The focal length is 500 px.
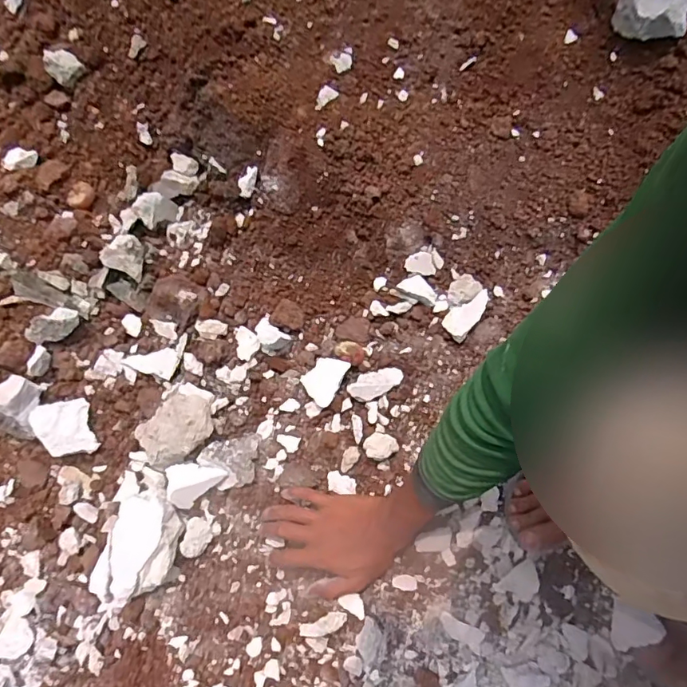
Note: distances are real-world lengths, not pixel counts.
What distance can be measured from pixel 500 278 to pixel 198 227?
473 millimetres

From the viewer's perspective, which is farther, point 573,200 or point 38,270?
point 38,270

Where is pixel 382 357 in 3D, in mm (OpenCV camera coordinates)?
(57, 21, 701)

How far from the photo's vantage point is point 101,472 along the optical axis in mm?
741

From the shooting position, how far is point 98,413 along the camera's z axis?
2.491ft

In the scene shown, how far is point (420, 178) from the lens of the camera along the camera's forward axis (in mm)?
734

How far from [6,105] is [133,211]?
341mm

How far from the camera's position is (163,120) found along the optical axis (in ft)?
2.843

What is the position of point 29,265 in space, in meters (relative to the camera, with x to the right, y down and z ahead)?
(-0.480, -0.116, 0.822)

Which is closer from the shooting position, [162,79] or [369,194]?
[369,194]

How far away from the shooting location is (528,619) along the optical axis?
567 millimetres

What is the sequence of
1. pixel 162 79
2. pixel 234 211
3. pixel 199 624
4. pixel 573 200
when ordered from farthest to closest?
pixel 162 79
pixel 234 211
pixel 573 200
pixel 199 624

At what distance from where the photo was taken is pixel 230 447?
2.276 feet

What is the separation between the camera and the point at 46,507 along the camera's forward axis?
0.728 meters

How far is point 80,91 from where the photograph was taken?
2.950 ft

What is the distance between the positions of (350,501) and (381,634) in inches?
6.44

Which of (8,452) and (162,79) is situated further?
(162,79)

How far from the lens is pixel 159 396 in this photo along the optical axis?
2.421 ft

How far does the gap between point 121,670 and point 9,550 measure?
23.8 cm

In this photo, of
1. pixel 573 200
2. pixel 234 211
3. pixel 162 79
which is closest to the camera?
pixel 573 200

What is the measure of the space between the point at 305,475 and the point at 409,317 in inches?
10.24

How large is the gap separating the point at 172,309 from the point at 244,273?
0.117m

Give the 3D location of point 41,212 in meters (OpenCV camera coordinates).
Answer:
(-0.483, -0.207, 0.869)
